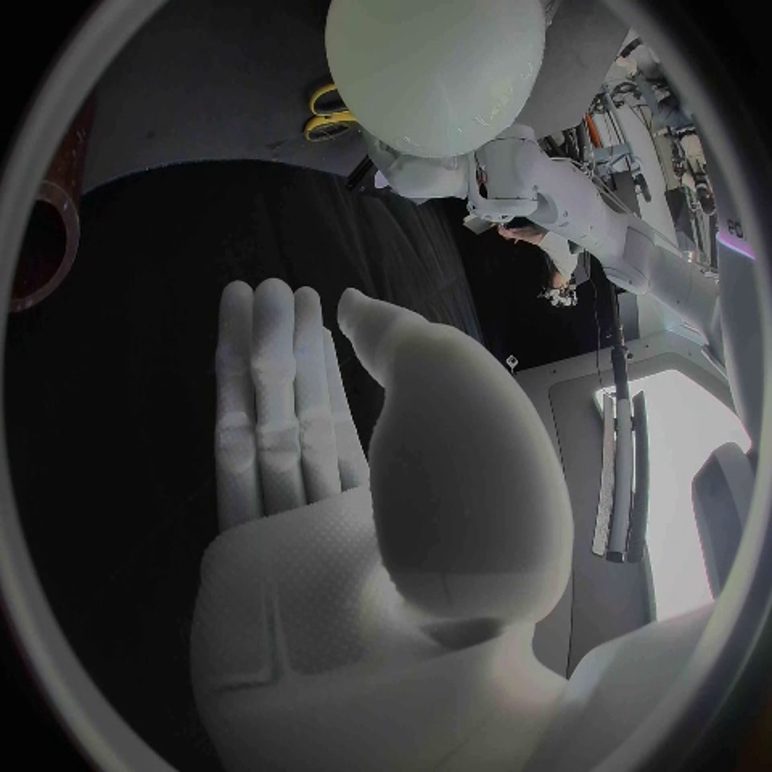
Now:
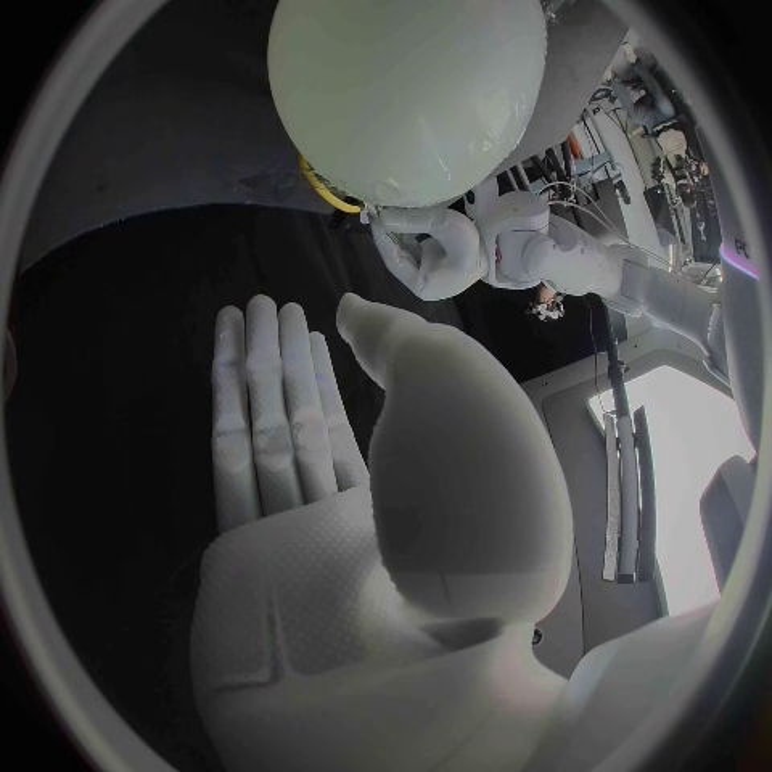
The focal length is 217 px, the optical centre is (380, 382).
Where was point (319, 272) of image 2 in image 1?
[334, 235]
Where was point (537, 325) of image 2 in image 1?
[550, 310]
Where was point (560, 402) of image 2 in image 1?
[565, 391]
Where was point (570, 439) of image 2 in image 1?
[573, 428]
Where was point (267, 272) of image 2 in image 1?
[285, 231]
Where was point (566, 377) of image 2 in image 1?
[575, 366]
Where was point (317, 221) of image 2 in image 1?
[333, 185]
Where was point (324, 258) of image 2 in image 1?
[339, 222]
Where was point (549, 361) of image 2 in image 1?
[559, 348]
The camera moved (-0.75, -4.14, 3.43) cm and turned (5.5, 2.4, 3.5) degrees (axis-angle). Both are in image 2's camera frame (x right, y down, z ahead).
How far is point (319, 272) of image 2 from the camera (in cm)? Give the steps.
In image 1: (334, 235)
Lens distortion: too large to triangulate
Depth by eye ≈ 75.8 cm
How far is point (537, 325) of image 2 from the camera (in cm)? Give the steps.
In image 1: (550, 310)
Lens distortion: too large to triangulate
Depth by eye ≈ 219.9 cm
